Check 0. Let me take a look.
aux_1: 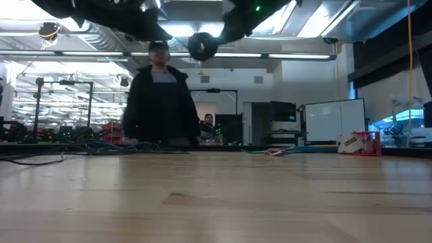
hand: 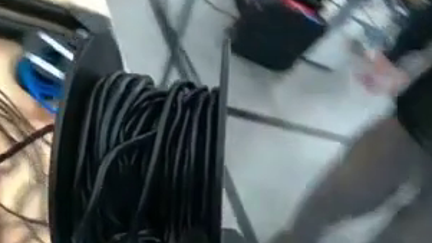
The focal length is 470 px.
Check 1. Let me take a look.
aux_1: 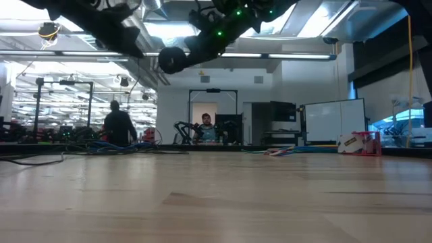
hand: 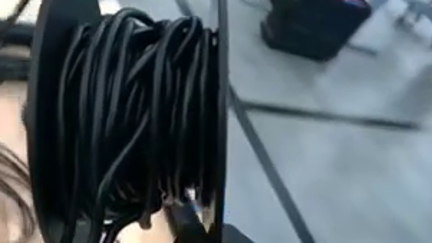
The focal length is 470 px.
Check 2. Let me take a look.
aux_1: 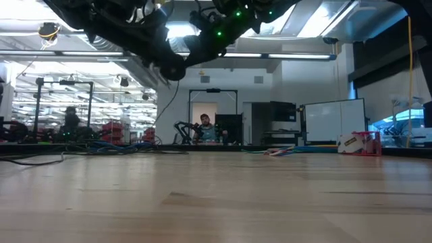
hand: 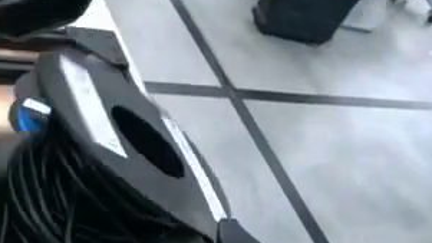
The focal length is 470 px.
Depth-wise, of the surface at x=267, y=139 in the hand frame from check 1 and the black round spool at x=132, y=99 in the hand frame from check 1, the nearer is the black round spool at x=132, y=99 in the hand frame from check 1.
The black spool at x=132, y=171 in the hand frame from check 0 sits 12 cm from the camera.
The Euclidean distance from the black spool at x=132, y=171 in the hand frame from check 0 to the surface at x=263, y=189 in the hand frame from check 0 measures 203 cm.
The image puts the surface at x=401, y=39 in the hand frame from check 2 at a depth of 373 cm.
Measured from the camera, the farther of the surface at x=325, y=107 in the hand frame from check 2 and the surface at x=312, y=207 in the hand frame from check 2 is the surface at x=325, y=107 in the hand frame from check 2.
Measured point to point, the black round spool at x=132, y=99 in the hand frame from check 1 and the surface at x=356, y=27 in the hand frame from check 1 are 285 cm apart.
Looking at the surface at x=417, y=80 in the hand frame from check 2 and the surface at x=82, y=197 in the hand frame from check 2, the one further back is the surface at x=417, y=80 in the hand frame from check 2.
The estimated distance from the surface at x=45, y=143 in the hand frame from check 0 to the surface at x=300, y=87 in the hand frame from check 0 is 275 cm.
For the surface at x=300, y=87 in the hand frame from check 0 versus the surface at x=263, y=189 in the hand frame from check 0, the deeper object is the surface at x=300, y=87 in the hand frame from check 0.
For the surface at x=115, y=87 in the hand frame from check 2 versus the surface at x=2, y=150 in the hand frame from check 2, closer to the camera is the surface at x=2, y=150 in the hand frame from check 2.
